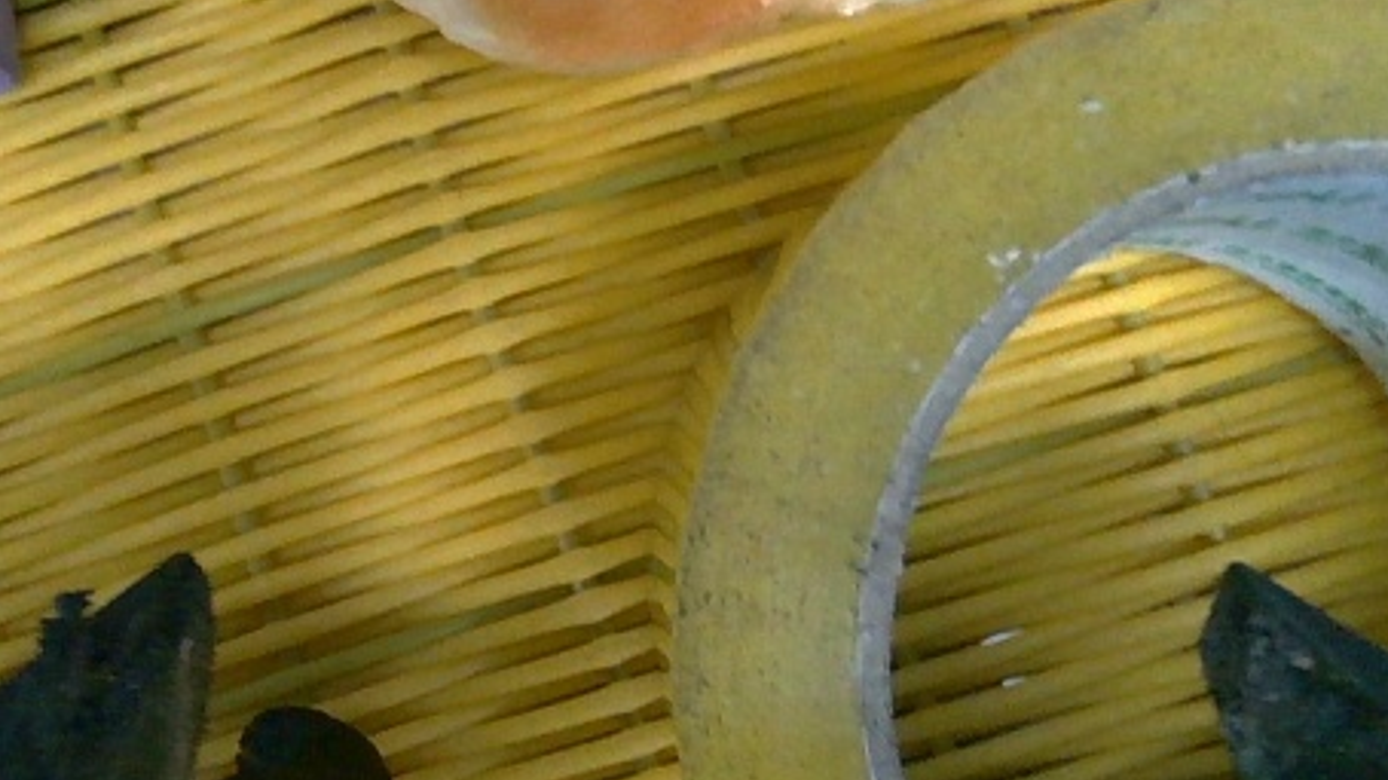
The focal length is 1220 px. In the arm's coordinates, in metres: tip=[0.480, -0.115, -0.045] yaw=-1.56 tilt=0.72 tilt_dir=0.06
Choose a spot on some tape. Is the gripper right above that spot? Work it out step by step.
Tape: at (1334, 133)
Spot straight below the gripper: (705, 603)
Offset right in the image ≈ 0.049 m
Offset up in the image ≈ 0.037 m
Image right, in the arm's axes = (cos(yaw), sin(yaw)) = (cos(-1.56), sin(-1.56)) = (0.011, -1.000)
Image up, in the arm's axes = (-sin(yaw), cos(yaw)) = (1.000, 0.011)
Move = offset right × image right + offset up × image up = 0.049 × (0.011, -1.000) + 0.037 × (1.000, 0.011) = (0.038, -0.049) m
Target = tip + move = (0.480, -0.115) + (0.038, -0.049) = (0.518, -0.164) m
Distance to move = √(0.038² + (-0.049)²) = 0.062 m
Lined up (within 0.02 m)? 0.062 ≥ 0.02, so no
